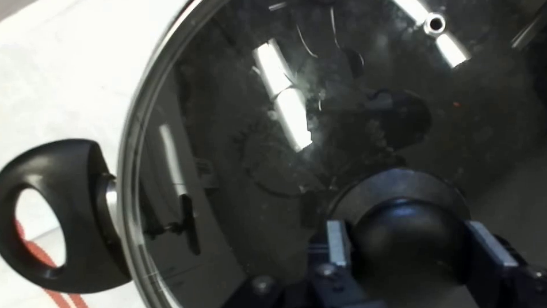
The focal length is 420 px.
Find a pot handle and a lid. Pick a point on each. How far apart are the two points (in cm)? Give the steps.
Pot handle: pixel (65, 219), depth ≈ 21.2 cm
Lid: pixel (502, 137), depth ≈ 19.2 cm
Difference in the image plane ≈ 21.5 cm
Depth difference = 21.2 - 19.2 = 2.0 cm
Distance = √(difference in the image plane² + depth difference²) = √(21.5² + 2.0²) = 21.6 cm
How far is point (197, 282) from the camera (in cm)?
21.9
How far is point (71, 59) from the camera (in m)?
0.285
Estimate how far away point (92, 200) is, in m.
0.210
